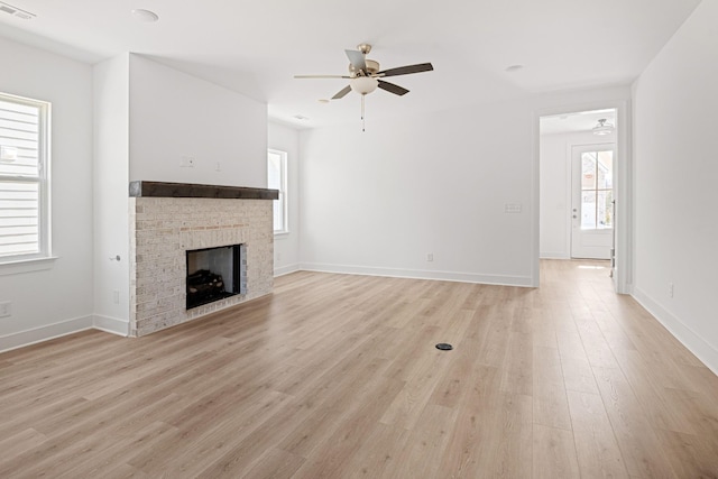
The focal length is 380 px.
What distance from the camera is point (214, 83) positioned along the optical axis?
458 cm

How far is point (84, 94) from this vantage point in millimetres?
3814

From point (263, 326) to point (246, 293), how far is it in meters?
1.24

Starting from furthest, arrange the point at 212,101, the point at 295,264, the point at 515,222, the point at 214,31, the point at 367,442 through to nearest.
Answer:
the point at 295,264
the point at 515,222
the point at 212,101
the point at 214,31
the point at 367,442

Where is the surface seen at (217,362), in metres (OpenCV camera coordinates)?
(-1.09, 0.95, 2.93)

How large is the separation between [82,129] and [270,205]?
2267mm

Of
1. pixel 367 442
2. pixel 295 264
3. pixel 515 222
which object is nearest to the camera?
pixel 367 442

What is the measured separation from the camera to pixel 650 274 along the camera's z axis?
13.9 ft

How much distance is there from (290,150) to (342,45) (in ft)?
12.4

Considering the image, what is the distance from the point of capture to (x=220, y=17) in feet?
10.1

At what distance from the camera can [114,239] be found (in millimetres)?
3766

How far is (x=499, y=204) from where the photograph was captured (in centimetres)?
580

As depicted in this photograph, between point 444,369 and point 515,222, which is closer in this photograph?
point 444,369

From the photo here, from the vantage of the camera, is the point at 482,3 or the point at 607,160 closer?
the point at 482,3

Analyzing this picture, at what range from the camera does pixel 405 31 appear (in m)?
3.34

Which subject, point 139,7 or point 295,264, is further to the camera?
point 295,264

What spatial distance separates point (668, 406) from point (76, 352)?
4.28m

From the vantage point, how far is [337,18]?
123 inches

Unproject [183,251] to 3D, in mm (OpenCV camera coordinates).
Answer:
(-1877, 132, 4062)

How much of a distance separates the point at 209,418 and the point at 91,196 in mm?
2973

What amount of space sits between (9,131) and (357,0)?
10.5 ft

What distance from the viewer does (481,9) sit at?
299 cm

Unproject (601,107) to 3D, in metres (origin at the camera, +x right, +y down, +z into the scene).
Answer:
(3.25, -1.77, 5.09)
